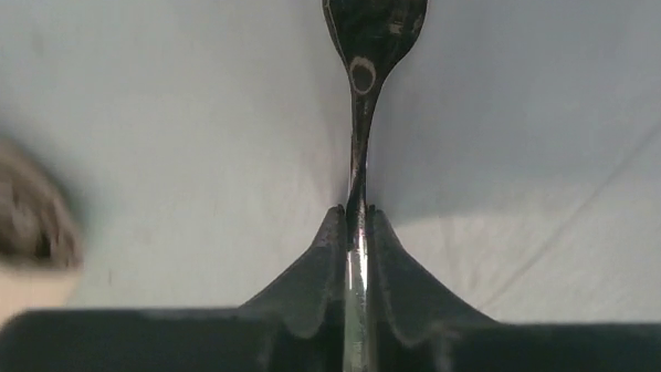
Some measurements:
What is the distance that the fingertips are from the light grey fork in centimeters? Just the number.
6.3
